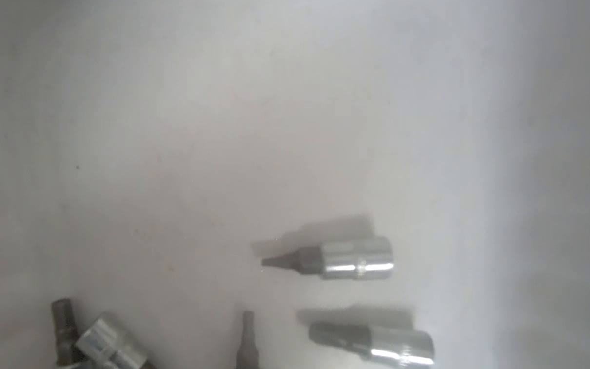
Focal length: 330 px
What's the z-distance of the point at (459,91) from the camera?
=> It's roughly 3.9 inches from the lens.
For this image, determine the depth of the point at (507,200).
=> It's roughly 4.0 inches from the lens.
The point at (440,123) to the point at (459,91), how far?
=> Roughly 0.4 inches.
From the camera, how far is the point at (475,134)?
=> The camera is 3.9 inches from the point at (475,134).
